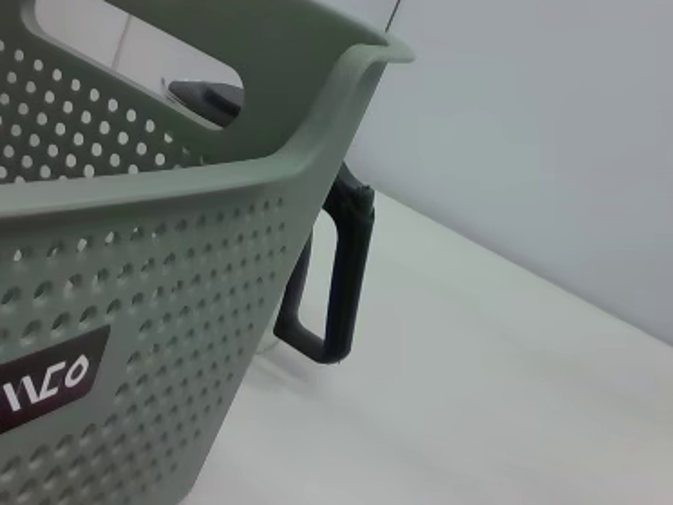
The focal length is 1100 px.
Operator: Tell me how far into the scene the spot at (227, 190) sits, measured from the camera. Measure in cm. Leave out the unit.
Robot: 28.2
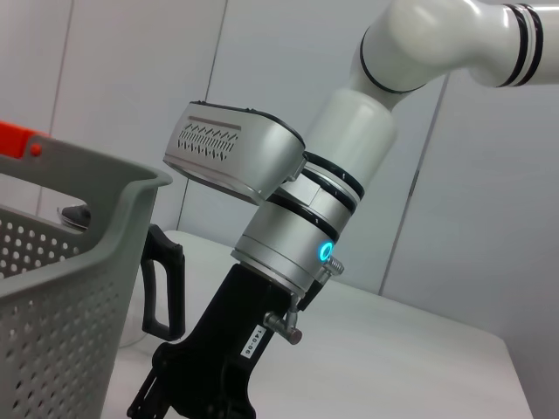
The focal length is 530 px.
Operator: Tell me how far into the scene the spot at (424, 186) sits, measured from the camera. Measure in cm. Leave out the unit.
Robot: 87.3
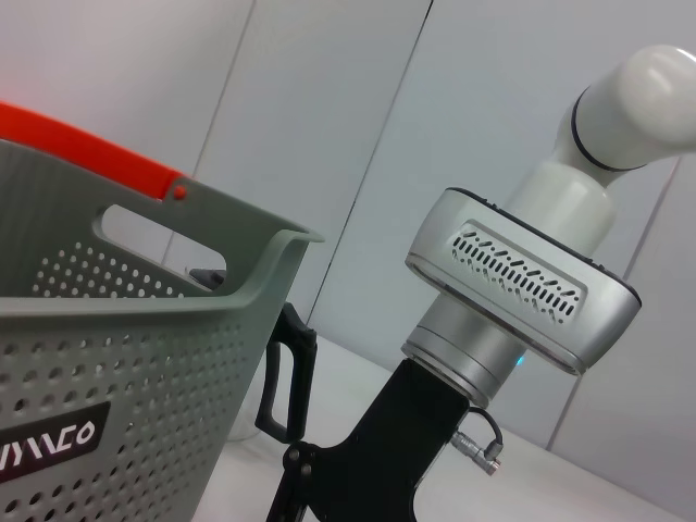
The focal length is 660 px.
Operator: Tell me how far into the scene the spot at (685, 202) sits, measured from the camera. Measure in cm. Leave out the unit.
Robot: 79.7
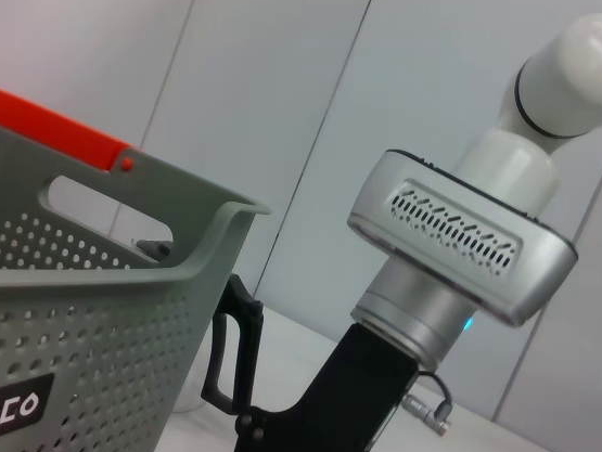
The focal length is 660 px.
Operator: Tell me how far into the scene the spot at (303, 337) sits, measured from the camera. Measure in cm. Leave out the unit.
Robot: 88.2
